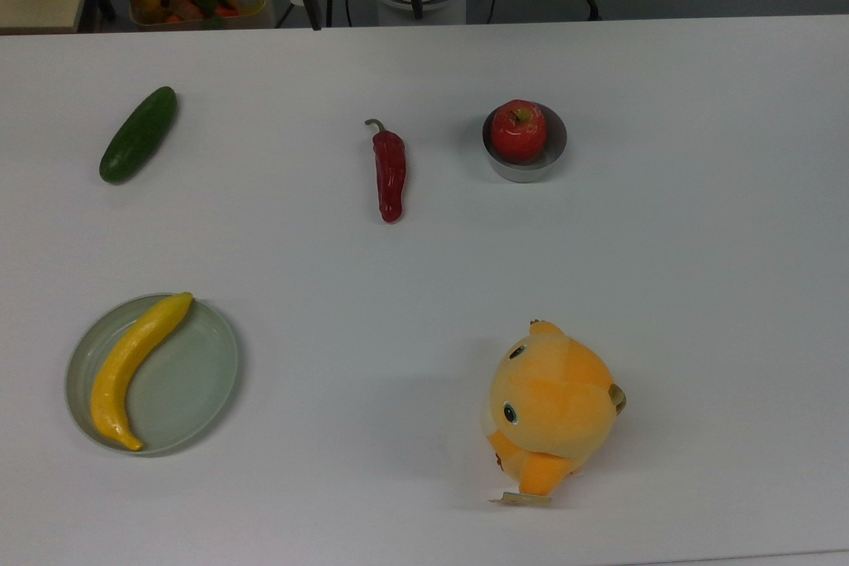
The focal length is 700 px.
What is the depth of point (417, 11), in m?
0.62
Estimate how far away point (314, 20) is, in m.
0.62
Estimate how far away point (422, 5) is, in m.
0.62
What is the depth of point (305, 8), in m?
0.62
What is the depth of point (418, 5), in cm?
61.6
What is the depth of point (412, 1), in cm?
61.2
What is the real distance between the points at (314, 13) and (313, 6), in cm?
0.6
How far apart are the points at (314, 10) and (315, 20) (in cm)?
0.9
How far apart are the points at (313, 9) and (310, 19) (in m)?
0.009
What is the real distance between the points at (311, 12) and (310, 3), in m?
0.009
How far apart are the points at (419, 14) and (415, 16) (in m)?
0.004
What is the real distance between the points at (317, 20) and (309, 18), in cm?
0.8
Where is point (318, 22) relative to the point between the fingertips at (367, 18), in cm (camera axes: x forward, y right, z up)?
-0.1, -4.4, -0.4
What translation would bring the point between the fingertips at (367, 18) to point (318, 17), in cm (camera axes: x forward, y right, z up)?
0.0, -4.4, 0.1
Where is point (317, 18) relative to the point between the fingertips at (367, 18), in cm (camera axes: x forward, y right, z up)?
-0.4, -4.4, -0.2
